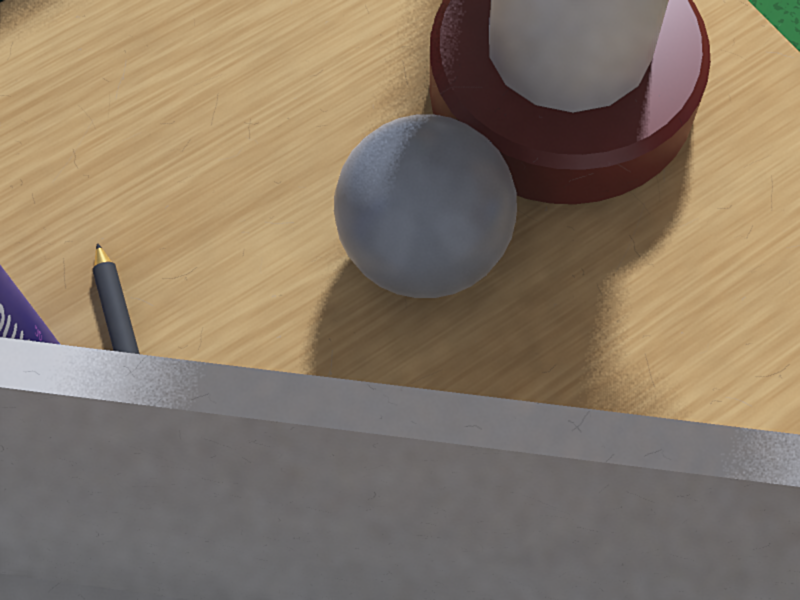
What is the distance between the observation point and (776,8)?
1418 millimetres

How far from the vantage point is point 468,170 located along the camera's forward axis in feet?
1.356

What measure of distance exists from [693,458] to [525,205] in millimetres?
277

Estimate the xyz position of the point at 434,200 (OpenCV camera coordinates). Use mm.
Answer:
(12, -34, 408)

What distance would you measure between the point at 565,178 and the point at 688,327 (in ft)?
0.239

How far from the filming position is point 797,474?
0.680 feet

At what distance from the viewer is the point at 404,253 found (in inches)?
16.33

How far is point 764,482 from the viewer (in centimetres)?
20.7

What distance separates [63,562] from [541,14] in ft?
0.781

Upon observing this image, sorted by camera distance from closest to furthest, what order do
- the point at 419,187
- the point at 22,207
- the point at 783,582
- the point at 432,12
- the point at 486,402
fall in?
the point at 486,402
the point at 783,582
the point at 419,187
the point at 22,207
the point at 432,12

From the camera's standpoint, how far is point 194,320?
46.2 cm

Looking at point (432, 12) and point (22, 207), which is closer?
point (22, 207)

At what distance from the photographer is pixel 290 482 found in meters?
0.251

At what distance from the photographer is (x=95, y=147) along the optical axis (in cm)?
49.5

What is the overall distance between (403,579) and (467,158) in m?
0.153

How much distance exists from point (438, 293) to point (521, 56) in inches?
3.58

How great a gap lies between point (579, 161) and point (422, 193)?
0.238 ft

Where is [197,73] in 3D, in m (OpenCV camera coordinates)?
(-0.085, -0.095, 0.508)

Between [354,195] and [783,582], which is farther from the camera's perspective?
[354,195]

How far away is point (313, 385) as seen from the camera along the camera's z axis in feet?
0.709

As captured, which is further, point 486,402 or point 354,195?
point 354,195

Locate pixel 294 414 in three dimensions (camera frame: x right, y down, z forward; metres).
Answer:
(-0.019, 0.020, 0.214)

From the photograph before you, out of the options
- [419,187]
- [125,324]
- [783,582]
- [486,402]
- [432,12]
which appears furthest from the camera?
[432,12]
